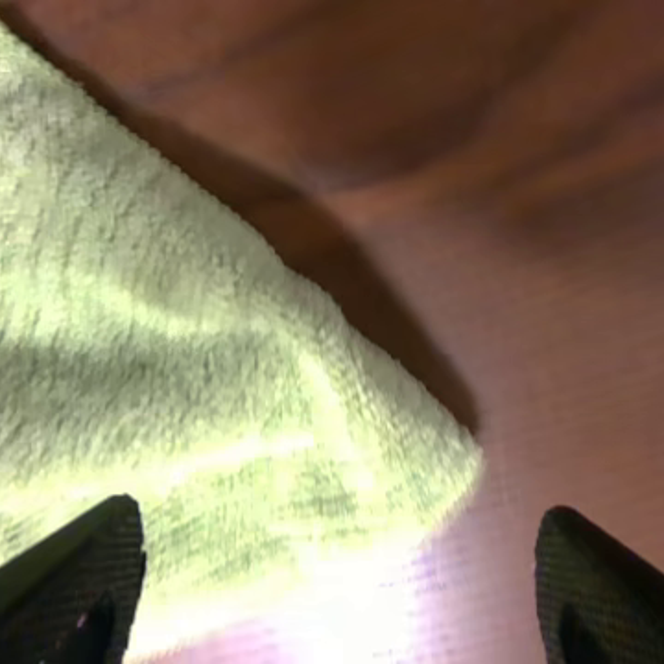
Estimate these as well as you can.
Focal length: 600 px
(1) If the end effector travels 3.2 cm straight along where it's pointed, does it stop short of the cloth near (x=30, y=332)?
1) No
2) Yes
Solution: 2) Yes
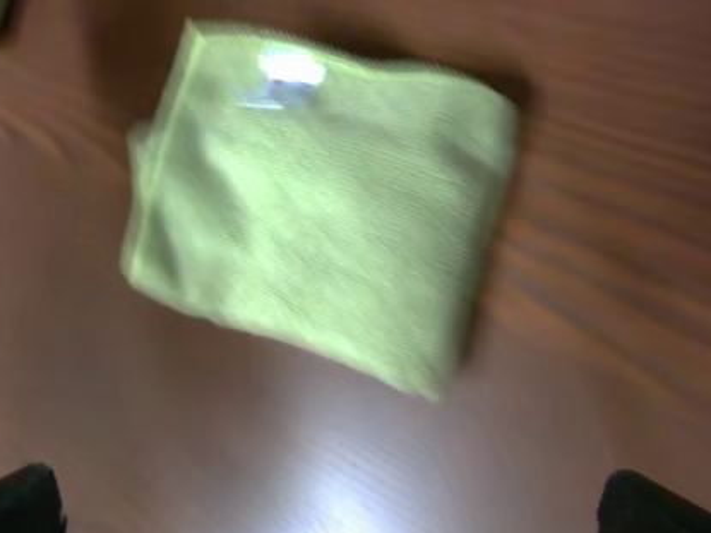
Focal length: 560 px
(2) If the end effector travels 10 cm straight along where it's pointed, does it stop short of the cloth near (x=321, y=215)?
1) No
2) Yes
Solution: 2) Yes
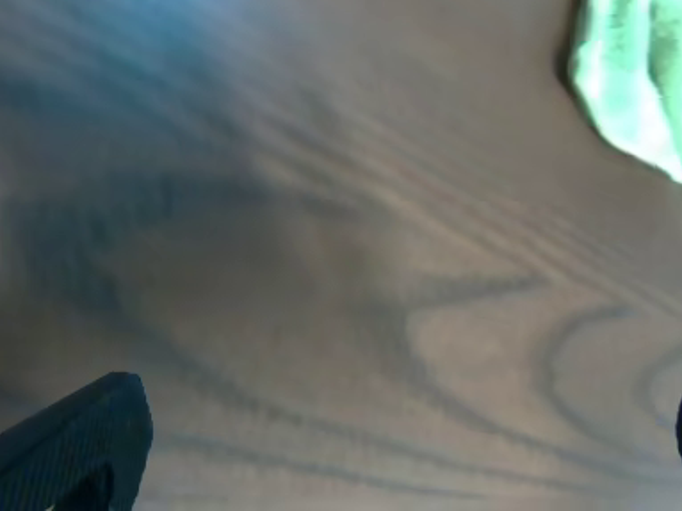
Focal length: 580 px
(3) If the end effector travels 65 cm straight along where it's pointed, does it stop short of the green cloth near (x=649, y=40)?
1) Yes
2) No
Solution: 2) No
